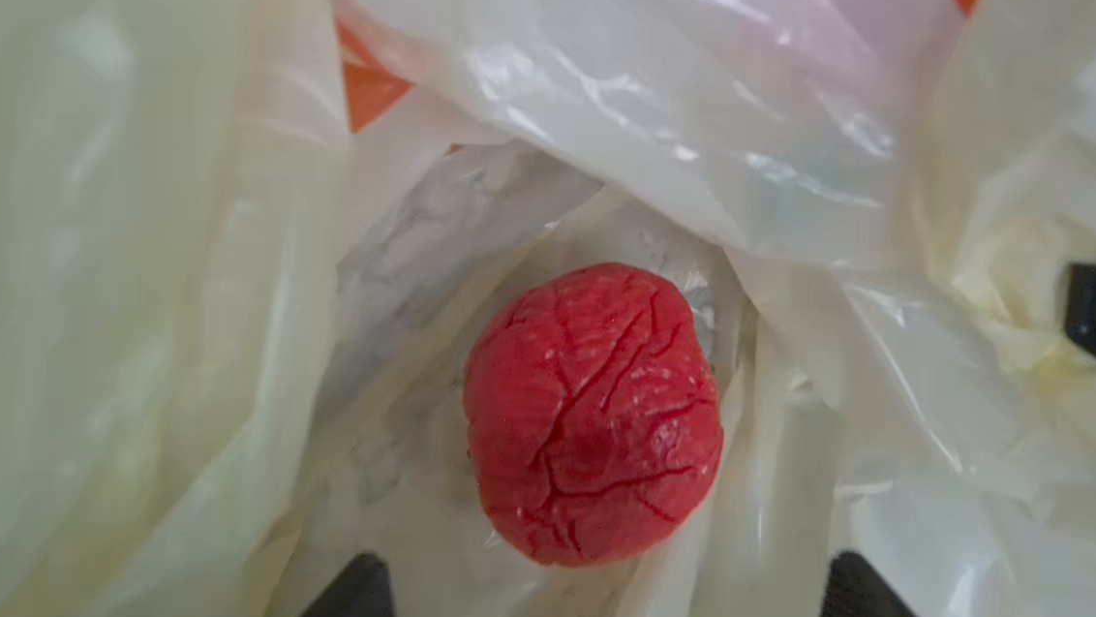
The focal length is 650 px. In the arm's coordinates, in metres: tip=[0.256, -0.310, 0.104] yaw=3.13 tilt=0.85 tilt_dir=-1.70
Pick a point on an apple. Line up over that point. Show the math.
Apple: pixel (590, 415)
Where the gripper would land: (569, 554)
Offset right in the image: about 0.004 m
Offset up in the image: about 0.025 m
Image right, in the arm's axes = (cos(yaw), sin(yaw)) = (cos(3.13), sin(3.13)) = (-1.000, 0.012)
Image up, in the arm's axes = (-sin(yaw), cos(yaw)) = (-0.012, -1.000)
Move = offset right * image right + offset up * image up = 0.004 * (-1.000, 0.012) + 0.025 * (-0.012, -1.000) = (-0.004, -0.025) m
Target = tip + move = (0.256, -0.310) + (-0.004, -0.025) = (0.252, -0.335) m
Length of the move = sqrt((-0.004)^2 + (-0.025)^2) = 0.025 m
Already lined up (within 0.02 m)? 0.025 >= 0.02, so no
